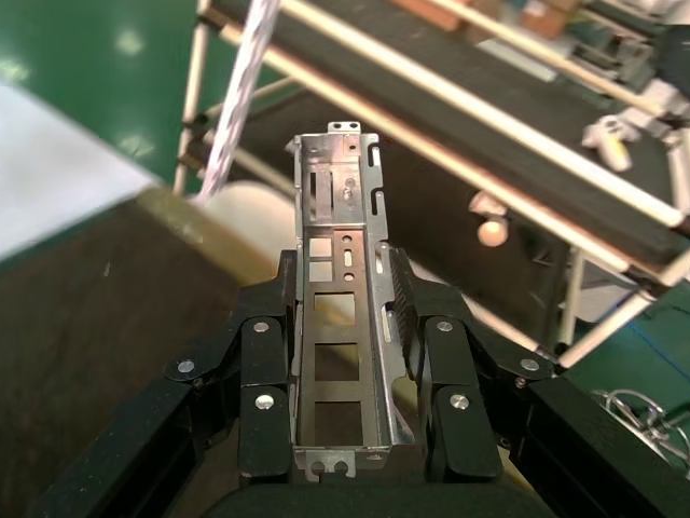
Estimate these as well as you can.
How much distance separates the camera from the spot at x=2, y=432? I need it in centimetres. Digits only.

26.8

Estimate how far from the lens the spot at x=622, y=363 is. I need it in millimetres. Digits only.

2090

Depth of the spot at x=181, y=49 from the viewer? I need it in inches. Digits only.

77.2

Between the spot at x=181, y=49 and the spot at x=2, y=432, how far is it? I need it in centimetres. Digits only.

202.5

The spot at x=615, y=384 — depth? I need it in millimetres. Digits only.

1973

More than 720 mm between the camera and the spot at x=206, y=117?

Yep.

